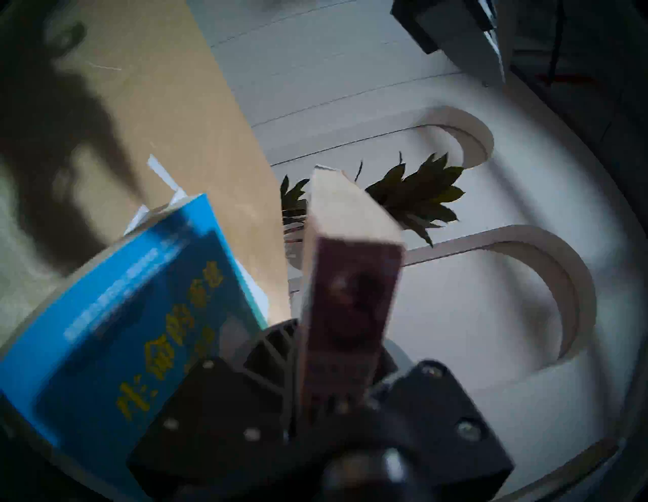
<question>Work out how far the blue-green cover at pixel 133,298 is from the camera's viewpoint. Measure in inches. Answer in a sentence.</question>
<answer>Measured from the camera, the blue-green cover at pixel 133,298 is 4.0in away.</answer>
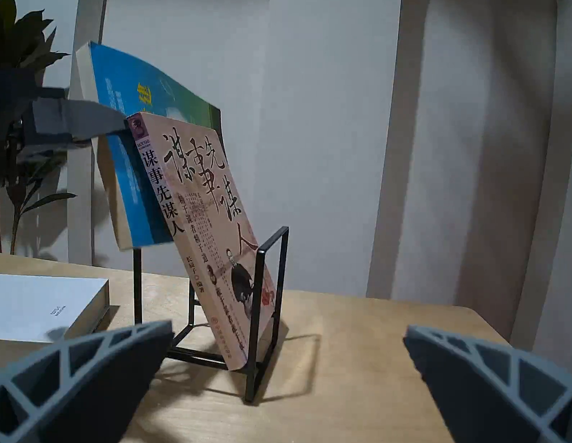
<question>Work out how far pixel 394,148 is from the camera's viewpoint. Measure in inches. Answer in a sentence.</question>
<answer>Measured from the camera, pixel 394,148 is 59.5in away.</answer>
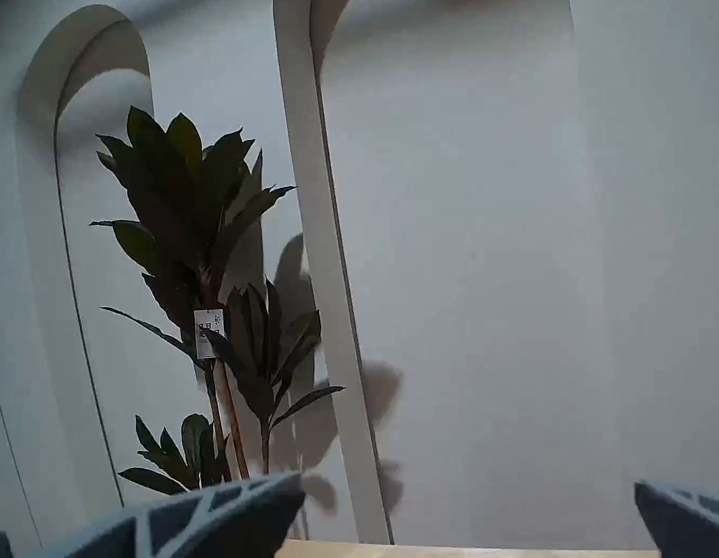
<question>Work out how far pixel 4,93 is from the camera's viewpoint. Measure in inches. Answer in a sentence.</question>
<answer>Measured from the camera, pixel 4,93 is 83.9in away.</answer>
